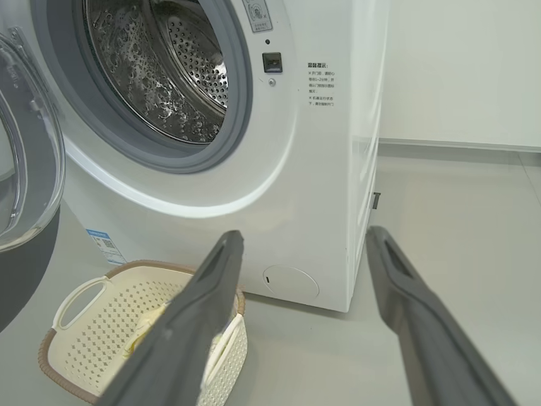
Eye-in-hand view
From the lens, the basket located at (91, 286) is about 552 millimetres away.
From the lens, the surface at (280, 137) is about 393 millimetres away.
From the lens, the surface at (86, 152) is about 553 millimetres away.
From the lens, the surface at (94, 89) is about 500 millimetres away.
From the lens, the surface at (416, 100) is about 864 millimetres away.
